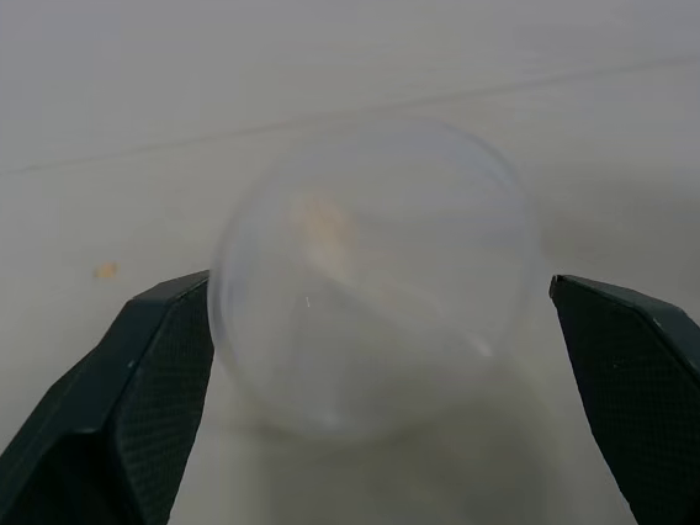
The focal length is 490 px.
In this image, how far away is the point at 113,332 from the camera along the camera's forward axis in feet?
0.226

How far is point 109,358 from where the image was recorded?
64mm

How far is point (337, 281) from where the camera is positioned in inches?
5.05

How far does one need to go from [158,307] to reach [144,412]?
16 mm

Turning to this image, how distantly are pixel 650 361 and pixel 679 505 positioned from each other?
0.019 meters

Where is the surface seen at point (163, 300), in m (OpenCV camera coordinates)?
(-0.029, 0.006, 0.076)

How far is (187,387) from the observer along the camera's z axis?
0.080 m

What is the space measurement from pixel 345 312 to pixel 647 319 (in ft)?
0.228

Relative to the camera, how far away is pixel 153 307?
0.074 m

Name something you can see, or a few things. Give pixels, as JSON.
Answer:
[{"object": "clear funnel", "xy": [375, 277]}]

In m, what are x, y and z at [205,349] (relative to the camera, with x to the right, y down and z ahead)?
(-0.027, 0.016, 0.090)

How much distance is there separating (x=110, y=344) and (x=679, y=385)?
77mm

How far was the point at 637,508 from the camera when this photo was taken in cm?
7.1

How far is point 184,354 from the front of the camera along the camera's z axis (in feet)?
0.259

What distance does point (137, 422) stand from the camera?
0.062 metres
